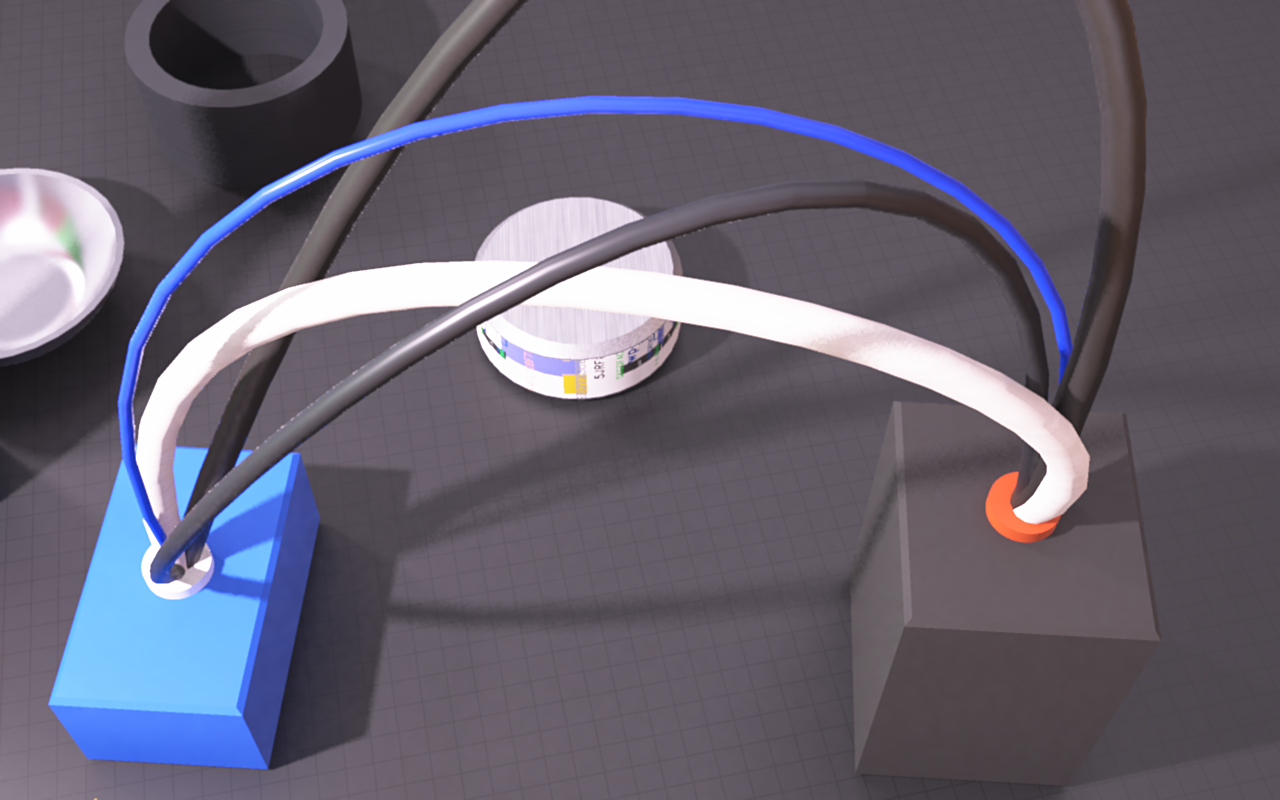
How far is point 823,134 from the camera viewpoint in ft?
1.187

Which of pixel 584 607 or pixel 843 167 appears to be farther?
pixel 843 167

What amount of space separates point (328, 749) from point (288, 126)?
0.278 meters

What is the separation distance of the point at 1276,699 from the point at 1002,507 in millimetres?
171

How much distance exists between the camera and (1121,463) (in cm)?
46.9

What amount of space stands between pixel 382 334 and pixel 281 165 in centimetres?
10.2

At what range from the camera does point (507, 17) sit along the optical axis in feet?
1.232

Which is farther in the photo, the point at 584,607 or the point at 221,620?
the point at 584,607

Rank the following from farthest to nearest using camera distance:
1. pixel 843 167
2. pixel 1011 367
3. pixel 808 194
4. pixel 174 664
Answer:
pixel 843 167
pixel 1011 367
pixel 174 664
pixel 808 194

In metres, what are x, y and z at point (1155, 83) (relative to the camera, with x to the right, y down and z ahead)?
(0.246, -0.151, 0.732)

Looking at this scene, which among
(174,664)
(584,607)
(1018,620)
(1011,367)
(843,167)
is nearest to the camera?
(1018,620)

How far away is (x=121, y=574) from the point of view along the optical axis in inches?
20.36

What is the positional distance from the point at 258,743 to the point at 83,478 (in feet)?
0.487

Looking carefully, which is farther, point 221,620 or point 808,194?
point 221,620

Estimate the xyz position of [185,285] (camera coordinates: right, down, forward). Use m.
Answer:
(-0.194, -0.049, 0.653)

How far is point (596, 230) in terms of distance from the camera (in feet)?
2.058

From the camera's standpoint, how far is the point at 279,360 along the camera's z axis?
0.462 meters

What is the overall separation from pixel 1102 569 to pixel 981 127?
32.0 centimetres

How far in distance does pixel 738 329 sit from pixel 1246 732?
284 millimetres

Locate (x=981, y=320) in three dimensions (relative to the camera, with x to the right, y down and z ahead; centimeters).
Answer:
(14.4, -3.4, 64.7)

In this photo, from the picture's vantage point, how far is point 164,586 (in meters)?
0.509

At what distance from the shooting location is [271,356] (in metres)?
0.459

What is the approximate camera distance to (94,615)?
1.667 feet
